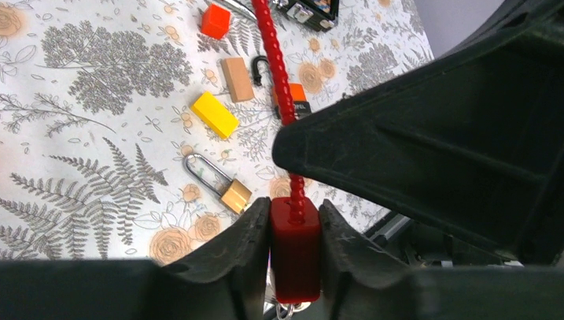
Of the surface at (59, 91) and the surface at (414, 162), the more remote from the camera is the surface at (59, 91).
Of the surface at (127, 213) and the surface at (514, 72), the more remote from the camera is the surface at (127, 213).
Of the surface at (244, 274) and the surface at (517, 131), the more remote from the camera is the surface at (517, 131).
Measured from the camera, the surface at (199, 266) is 7.6 cm away.
